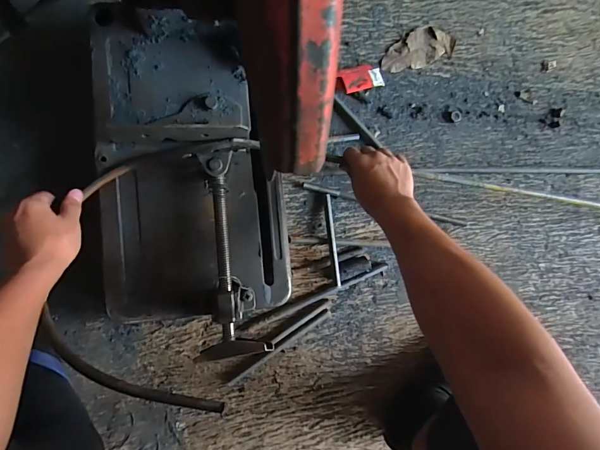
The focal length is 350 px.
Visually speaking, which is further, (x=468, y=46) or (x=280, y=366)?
(x=468, y=46)

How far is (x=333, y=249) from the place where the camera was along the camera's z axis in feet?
1.862

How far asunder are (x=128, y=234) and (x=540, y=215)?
0.696 m

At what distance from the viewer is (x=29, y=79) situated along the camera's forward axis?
51.2 centimetres

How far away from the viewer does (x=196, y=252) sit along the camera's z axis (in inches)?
19.45

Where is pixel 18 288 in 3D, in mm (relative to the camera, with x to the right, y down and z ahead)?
(-260, 59, 325)

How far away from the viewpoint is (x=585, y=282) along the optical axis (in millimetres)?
653

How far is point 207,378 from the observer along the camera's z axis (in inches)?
21.61

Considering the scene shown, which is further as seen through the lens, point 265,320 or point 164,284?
point 265,320

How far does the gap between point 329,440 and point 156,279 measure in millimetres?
383

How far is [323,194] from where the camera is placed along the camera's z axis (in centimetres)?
58.3

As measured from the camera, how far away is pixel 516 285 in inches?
25.02

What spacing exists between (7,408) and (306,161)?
0.305 m

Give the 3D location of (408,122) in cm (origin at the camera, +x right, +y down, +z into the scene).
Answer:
(19.1, -18.1, 62.1)

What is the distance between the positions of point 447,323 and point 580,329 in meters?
0.543

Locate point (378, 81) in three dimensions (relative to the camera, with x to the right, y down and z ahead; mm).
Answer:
(135, -247, 605)

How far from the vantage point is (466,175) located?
627 millimetres

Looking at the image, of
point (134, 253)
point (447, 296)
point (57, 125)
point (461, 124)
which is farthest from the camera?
point (461, 124)

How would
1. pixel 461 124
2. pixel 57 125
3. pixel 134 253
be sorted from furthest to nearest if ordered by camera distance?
pixel 461 124
pixel 57 125
pixel 134 253

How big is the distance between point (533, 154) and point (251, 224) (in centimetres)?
54.0

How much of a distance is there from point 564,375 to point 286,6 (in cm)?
26.9

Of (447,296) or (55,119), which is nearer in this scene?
(447,296)

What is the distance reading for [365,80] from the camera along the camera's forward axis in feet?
1.956
